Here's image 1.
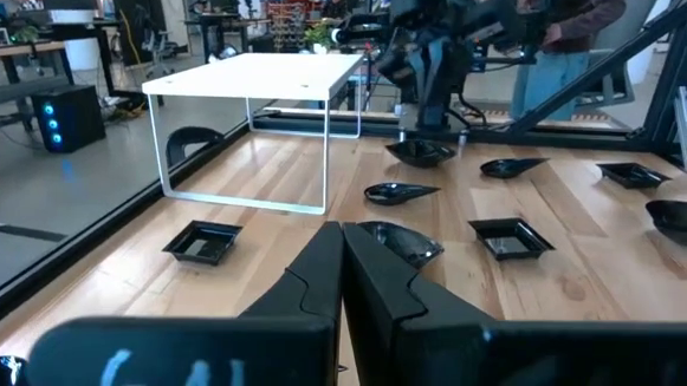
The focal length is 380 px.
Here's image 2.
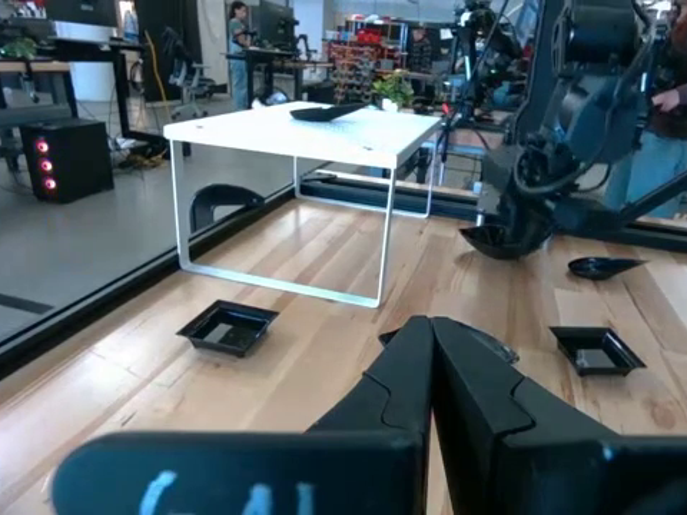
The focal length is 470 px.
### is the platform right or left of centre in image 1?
right

